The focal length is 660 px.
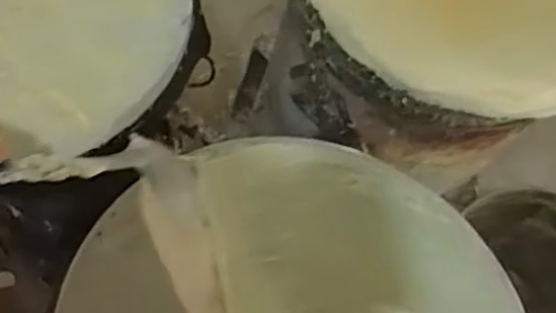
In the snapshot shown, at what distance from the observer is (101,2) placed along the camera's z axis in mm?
676

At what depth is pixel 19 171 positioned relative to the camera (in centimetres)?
46.9

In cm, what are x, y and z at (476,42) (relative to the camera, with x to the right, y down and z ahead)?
(20.3, -12.3, 75.4)

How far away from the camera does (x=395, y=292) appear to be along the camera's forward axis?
589mm

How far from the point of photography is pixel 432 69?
28.95 inches

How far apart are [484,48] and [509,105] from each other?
67mm

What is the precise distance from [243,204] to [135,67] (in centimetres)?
17.8

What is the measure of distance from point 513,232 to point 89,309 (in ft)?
2.689

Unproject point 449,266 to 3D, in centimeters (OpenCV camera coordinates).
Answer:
(14.0, 9.3, 60.4)

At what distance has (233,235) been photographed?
1.924 ft

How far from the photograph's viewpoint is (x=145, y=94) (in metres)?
0.639

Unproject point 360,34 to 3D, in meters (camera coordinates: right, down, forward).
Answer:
(0.083, -0.131, 0.733)

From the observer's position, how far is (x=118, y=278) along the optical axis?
1.865ft

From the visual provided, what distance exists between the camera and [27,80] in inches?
24.43

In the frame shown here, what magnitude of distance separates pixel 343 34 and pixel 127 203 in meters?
0.306

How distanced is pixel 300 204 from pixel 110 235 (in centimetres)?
17.4

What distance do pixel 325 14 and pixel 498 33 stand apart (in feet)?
0.596

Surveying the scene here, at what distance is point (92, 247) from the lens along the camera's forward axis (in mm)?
572
